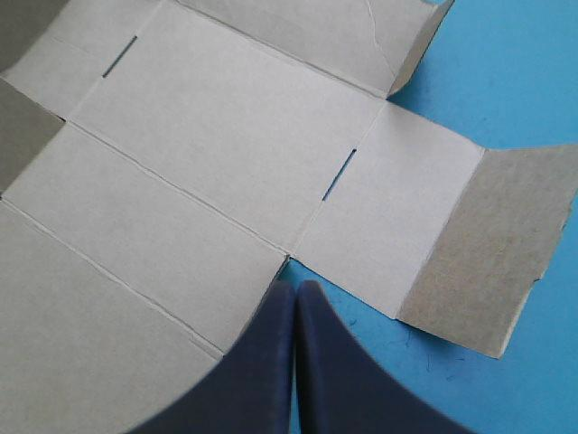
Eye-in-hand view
<question>To point directly at the teal-green cover at (524, 81), which way does the arm need to shift in the wrist camera view, upward or downward?</question>
<answer>up</answer>
<question>Project the fingertip-to-brown box at (226, 136) vector onto the approach axis: how long is it? In mm, please. Roughly is fine.</question>
<answer>340</answer>
<question>please estimate depth for the teal-green cover at (524, 81)
In mm, please. Roughly is fine.</question>
<answer>439</answer>
<question>Before grasping the brown box at (226, 136), should you move the gripper right?</question>
<answer>no</answer>
